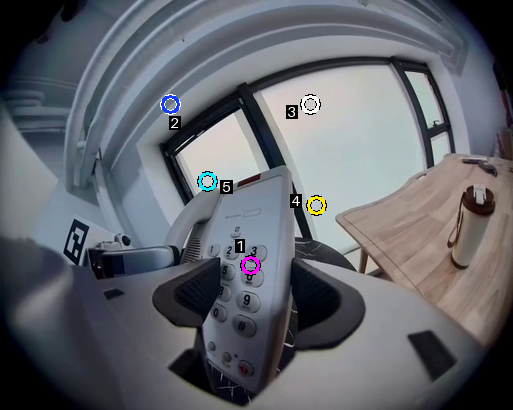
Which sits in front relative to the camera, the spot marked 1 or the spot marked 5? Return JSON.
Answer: {"answer": "spot marked 1"}
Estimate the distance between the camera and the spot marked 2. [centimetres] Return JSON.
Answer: {"answer_cm": 57.7}
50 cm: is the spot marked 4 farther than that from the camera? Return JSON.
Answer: {"answer": true}
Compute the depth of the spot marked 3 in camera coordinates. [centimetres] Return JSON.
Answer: {"answer_cm": 74.6}
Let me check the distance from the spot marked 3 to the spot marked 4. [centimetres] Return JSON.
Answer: {"answer_cm": 82.8}
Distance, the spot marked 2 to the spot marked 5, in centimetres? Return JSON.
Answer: {"answer_cm": 69.7}
